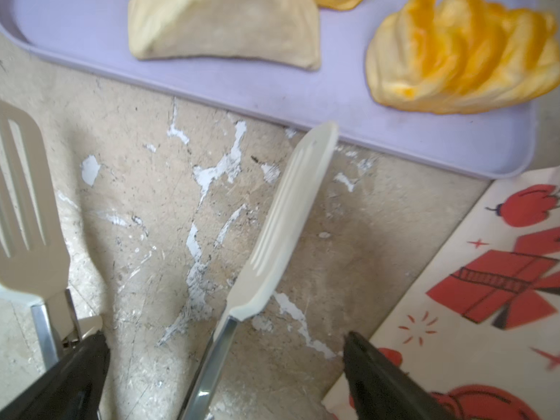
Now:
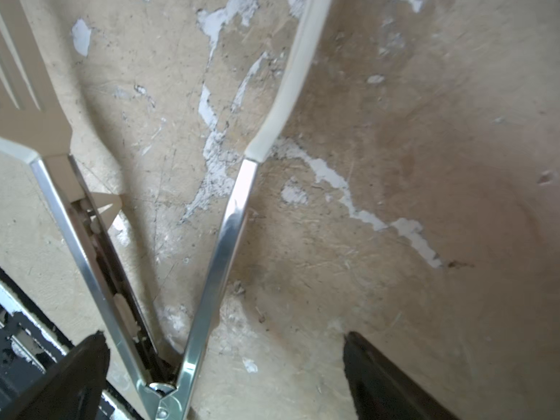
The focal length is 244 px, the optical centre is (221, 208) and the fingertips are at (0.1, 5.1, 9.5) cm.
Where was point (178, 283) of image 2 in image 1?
[147, 408]
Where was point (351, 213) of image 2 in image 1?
[308, 343]
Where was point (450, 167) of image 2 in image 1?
[378, 307]
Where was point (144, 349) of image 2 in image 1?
out of view
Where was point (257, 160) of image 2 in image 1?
[239, 320]
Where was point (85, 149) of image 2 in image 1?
[74, 267]
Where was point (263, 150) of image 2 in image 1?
[246, 316]
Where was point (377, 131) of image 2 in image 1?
[326, 274]
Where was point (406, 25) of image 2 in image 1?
[344, 199]
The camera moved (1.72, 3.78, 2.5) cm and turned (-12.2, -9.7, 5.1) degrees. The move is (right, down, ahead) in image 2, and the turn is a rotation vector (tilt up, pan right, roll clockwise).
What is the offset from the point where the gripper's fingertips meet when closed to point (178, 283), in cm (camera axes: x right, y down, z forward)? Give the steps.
Match in image 1: (147, 408)
Lens distortion: small, but non-square pixels can throw off triangulation
Depth by eye: about 14.2 cm
Right of the camera: about -2.5 cm
Down from the camera: about 4.1 cm
Offset = (right, down, depth) - fingertips = (-2.5, 4.1, 14.2) - (0.1, 5.1, 9.5) = (-2.6, -1.0, 4.7) cm
Between the fingers? no
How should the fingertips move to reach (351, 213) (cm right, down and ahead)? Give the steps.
Match in image 1: (308, 343)
Lens distortion: small, but non-square pixels can throw off triangulation
Depth by eye: about 13.3 cm
Right of the camera = (x - centre x) * depth / focal length = (351 - 221) * 13.3 / 244 = 7.1 cm
Down from the camera = (y - centre y) * depth / focal length = (213 - 208) * 13.3 / 244 = 0.3 cm
Offset = (right, down, depth) - fingertips = (7.1, 0.3, 13.3) - (0.1, 5.1, 9.5) = (7.0, -4.8, 3.8) cm
Between the fingers? no
